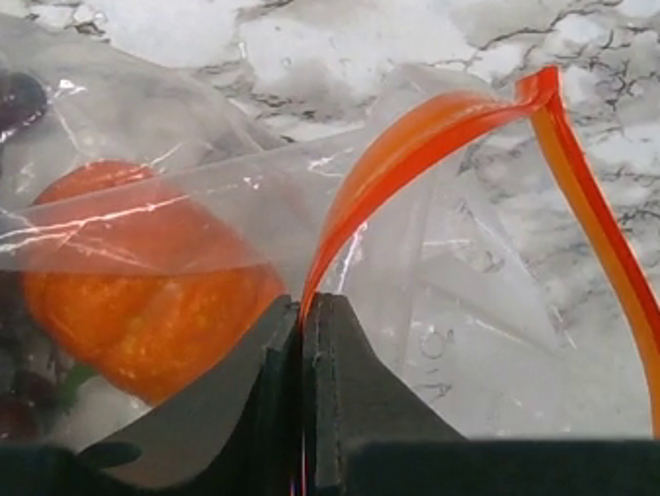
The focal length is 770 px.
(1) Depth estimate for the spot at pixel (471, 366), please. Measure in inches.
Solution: about 11.2in
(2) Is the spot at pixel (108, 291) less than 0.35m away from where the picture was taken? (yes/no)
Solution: yes
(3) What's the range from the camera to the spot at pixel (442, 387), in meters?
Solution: about 0.279m
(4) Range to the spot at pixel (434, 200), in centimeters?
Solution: about 29.1cm
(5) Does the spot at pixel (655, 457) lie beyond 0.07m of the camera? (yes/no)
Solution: no
